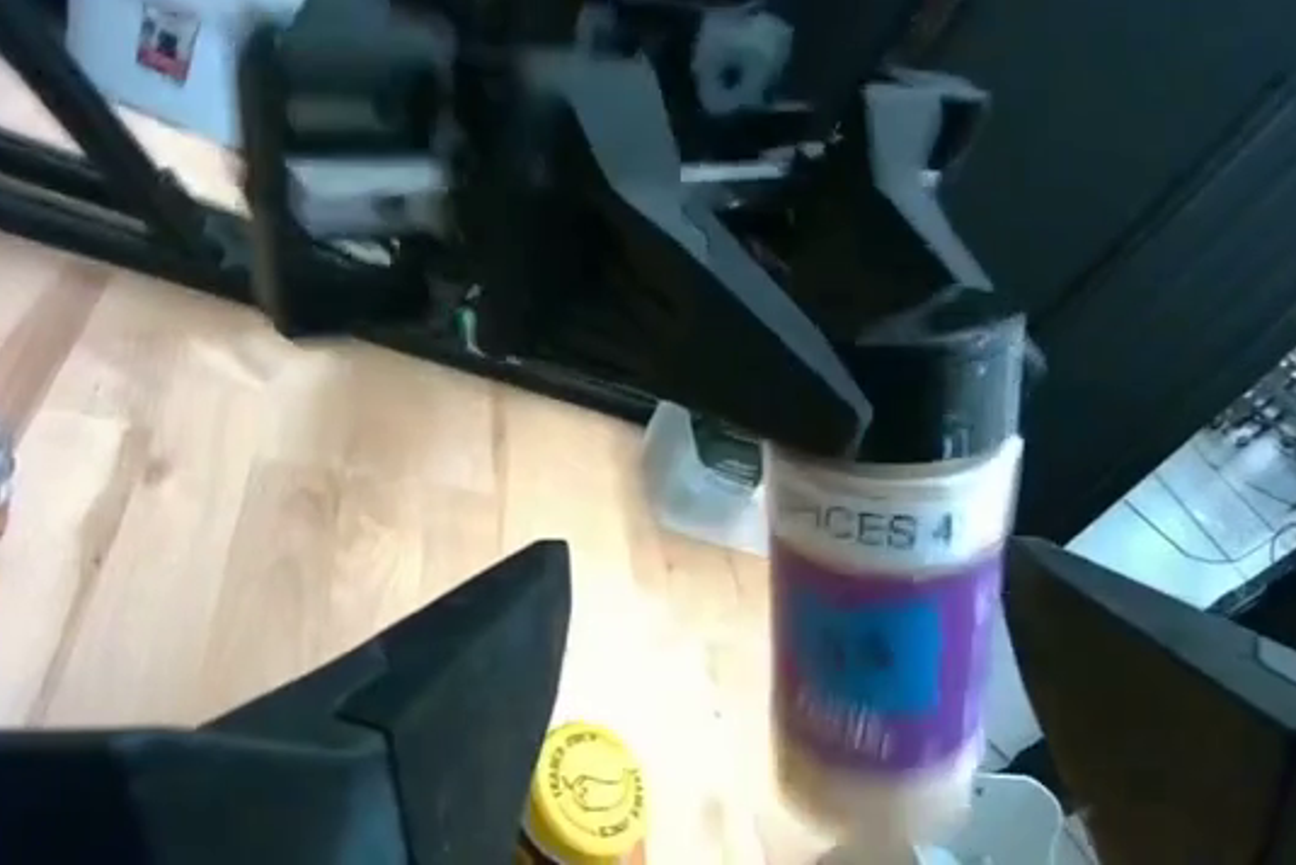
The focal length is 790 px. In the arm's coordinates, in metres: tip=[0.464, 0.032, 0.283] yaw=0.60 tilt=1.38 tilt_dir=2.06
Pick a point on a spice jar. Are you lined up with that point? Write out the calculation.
Spice jar: at (892, 602)
Spot straight below the gripper: below the image
Gap right in the image ≈ 0.027 m
Gap up in the image ≈ 0.013 m
Image right, in the arm's axes = (cos(yaw), sin(yaw)) = (cos(0.60), sin(0.60)) = (0.825, 0.565)
Image up, in the arm's axes = (-sin(yaw), cos(yaw)) = (-0.565, 0.825)
Move = gap right × image right + gap up × image up = 0.027 × (0.825, 0.565) + 0.013 × (-0.565, 0.825) = (0.015, 0.026) m
New position = tip + move = (0.464, 0.032) + (0.015, 0.026) = (0.479, 0.058) m
Length of the move = √(0.015² + 0.026²) = 0.030 m
Lined up (within 0.02 m)? 0.030 ≥ 0.02, so no
